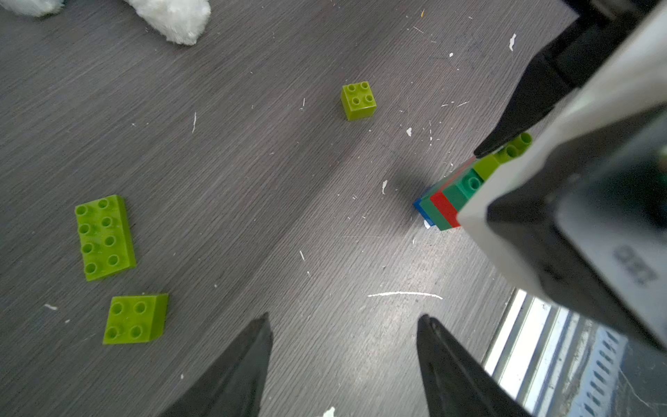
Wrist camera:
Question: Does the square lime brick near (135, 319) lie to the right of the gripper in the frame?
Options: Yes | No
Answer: No

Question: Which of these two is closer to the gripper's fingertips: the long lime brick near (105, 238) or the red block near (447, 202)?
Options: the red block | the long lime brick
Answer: the red block

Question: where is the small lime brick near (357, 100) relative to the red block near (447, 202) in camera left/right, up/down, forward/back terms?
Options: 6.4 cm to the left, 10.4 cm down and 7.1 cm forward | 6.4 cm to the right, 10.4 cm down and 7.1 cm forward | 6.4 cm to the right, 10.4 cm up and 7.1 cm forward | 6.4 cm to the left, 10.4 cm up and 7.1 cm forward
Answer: 6.4 cm to the left, 10.4 cm up and 7.1 cm forward

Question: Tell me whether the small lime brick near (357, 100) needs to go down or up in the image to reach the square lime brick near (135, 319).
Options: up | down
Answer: down

